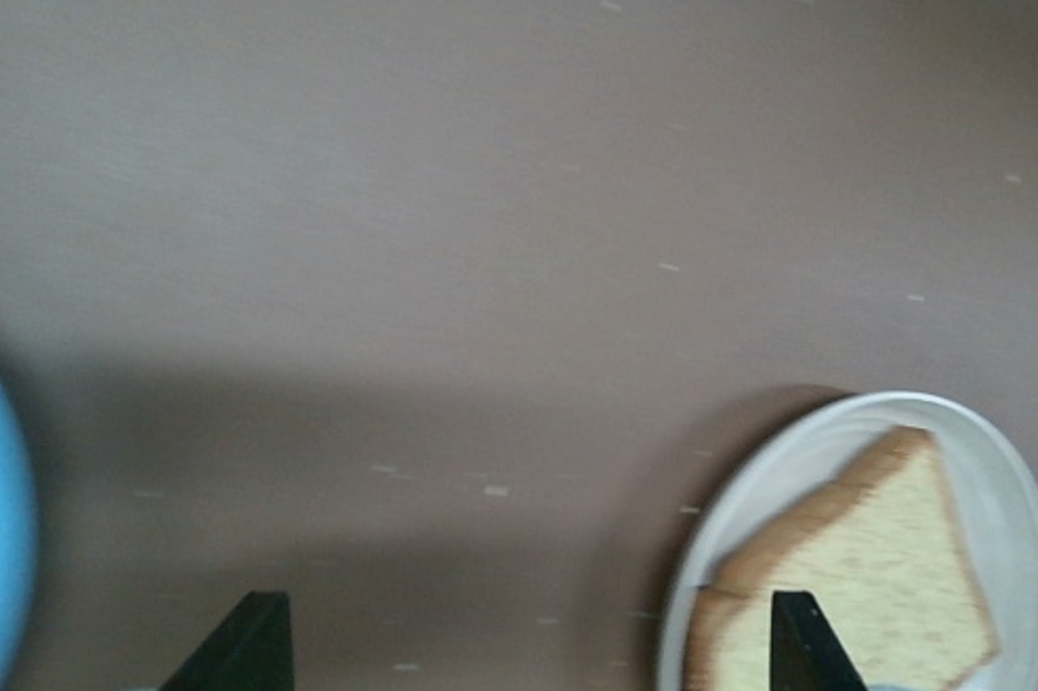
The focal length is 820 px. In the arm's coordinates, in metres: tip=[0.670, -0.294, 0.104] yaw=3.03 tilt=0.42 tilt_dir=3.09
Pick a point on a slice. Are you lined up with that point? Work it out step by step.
Slice: pixel (868, 542)
Going straight down, the gripper lands at: (411, 472)
Gap right in the image ≈ 0.175 m
Gap up in the image ≈ -0.046 m
Image right, in the arm's axes = (cos(yaw), sin(yaw)) = (cos(3.03), sin(3.03)) = (-0.994, 0.111)
Image up, in the arm's axes = (-sin(yaw), cos(yaw)) = (-0.111, -0.994)
Move = gap right × image right + gap up × image up = 0.175 × (-0.994, 0.111) + (-0.046) × (-0.111, -0.994) = (-0.169, 0.065) m
New position = tip + move = (0.670, -0.294) + (-0.169, 0.065) = (0.501, -0.229) m
Distance to move = √((-0.169)² + 0.065²) = 0.181 m
Lined up (within 0.02 m)? 0.181 ≥ 0.02, so no
